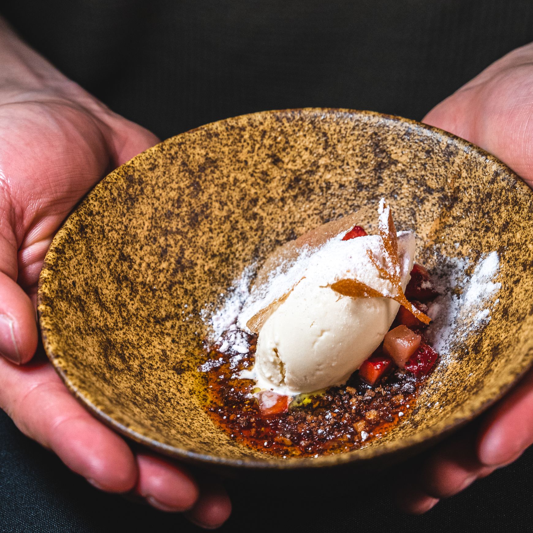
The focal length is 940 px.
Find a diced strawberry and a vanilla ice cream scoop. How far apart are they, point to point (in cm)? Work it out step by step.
Diced strawberry: pixel (400, 344), depth ≈ 34.2 cm
Vanilla ice cream scoop: pixel (328, 308), depth ≈ 33.5 cm
Difference across the image ≈ 3.0 cm
Depth difference = 34.2 − 33.5 = 0.7 cm
Straight-line distance = √(difference across the image² + depth difference²) = √(3.0² + 0.7²) = 3.1 cm
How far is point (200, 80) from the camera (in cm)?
47.9
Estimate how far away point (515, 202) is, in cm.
34.5
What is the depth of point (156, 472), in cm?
28.1
